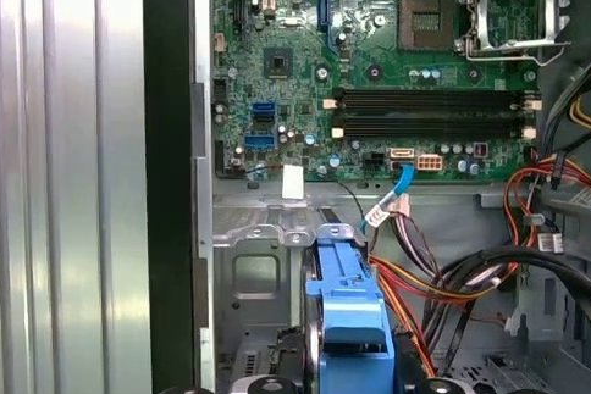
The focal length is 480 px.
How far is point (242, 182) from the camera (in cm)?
36.2
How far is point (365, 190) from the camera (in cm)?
36.4
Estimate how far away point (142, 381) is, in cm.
38.1
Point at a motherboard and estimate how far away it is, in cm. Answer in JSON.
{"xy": [346, 81], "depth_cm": 35.6}
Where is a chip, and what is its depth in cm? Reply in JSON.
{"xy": [426, 29], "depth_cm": 35.6}
